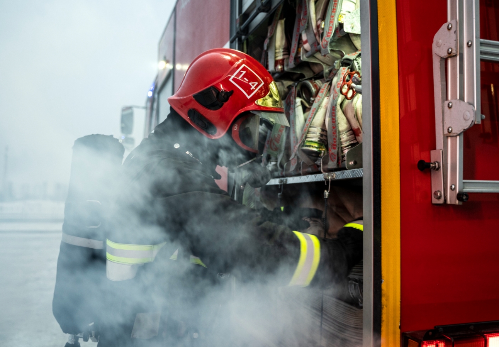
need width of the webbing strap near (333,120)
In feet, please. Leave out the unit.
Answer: 0.1
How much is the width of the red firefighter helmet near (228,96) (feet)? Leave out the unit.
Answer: 0.9
